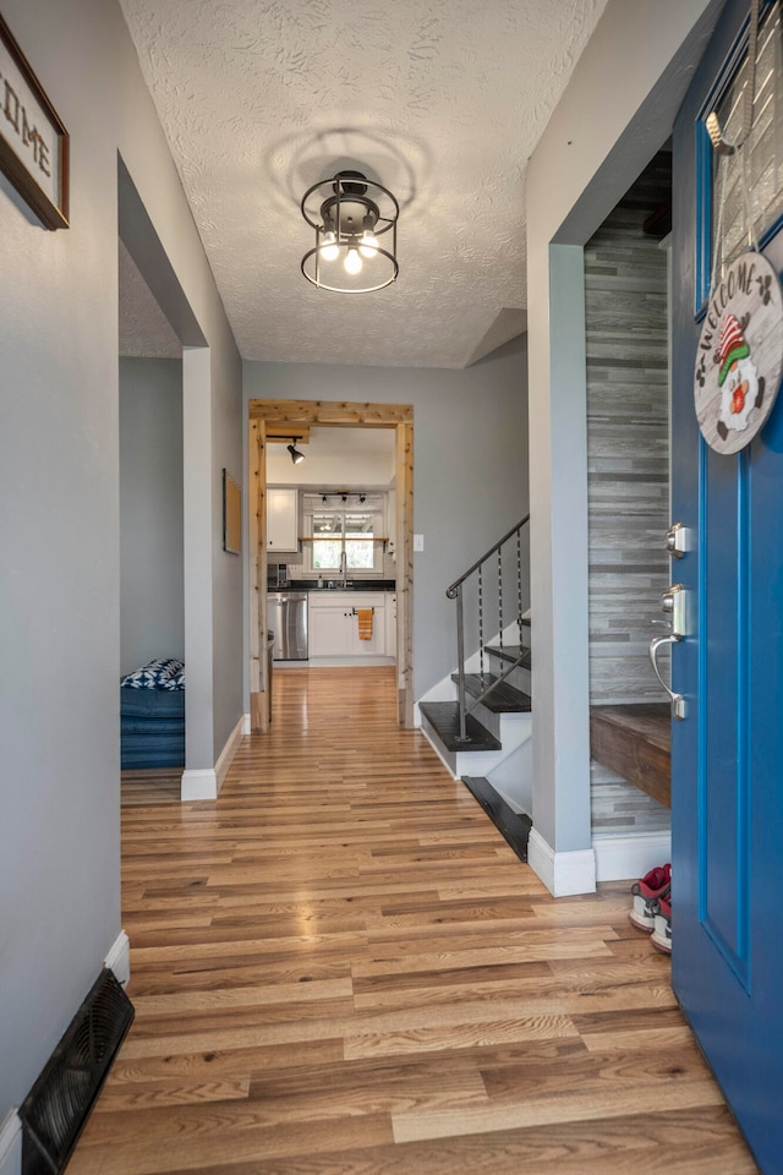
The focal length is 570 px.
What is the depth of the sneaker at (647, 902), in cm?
165.4
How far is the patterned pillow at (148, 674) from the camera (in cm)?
322.3
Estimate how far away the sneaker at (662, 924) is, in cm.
155.6
